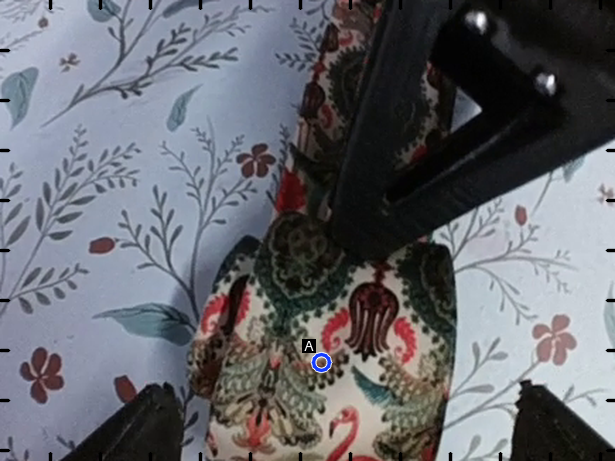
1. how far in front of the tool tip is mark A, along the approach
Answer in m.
0.005
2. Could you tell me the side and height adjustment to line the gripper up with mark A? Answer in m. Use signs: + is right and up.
(-0.005, +0.011)
